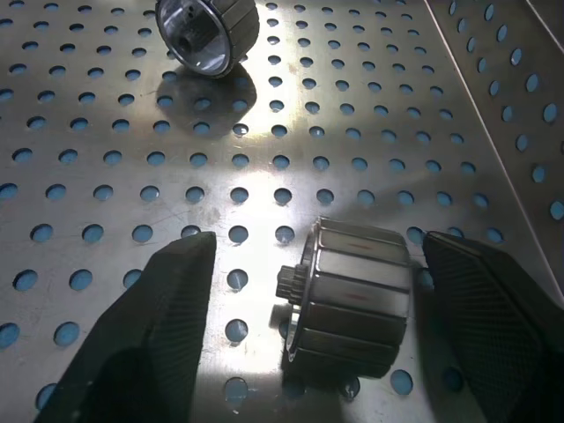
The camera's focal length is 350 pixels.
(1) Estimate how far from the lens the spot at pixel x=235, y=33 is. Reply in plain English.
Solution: Depth: 4.9 inches.
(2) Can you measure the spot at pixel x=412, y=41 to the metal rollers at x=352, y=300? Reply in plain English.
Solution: Just about 6.1 inches.
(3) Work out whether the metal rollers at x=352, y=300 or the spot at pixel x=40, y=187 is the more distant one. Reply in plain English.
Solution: The spot at pixel x=40, y=187 is more distant.
